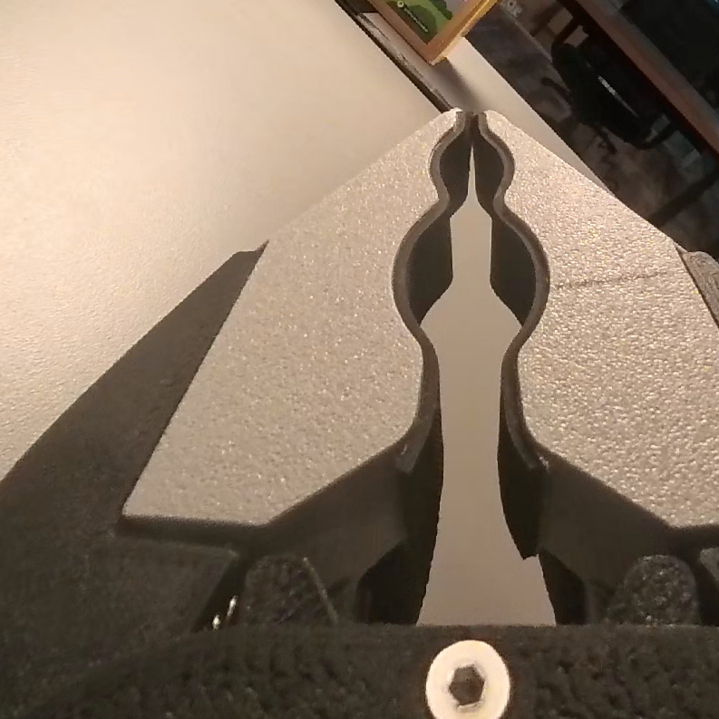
I want to know how far the point at x=707, y=480 is from the camera. (Unit: millimetres) -> 68 mm
Tell me the distance from the viewpoint to the point at x=199, y=622. (Unit: millimetres) -> 67 mm
Say which is more distant from the camera: the point at x=285, y=209 or the point at x=666, y=598. -> the point at x=285, y=209
